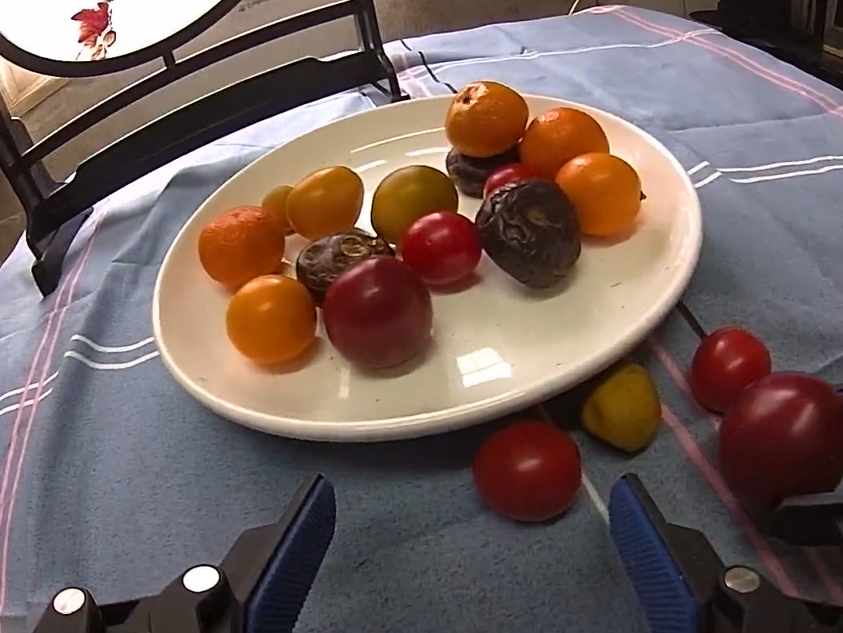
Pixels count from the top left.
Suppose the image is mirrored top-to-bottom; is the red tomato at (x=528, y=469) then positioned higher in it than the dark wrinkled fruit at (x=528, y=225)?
Yes.
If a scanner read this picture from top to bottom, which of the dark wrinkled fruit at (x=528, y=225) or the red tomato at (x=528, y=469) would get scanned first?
The dark wrinkled fruit.
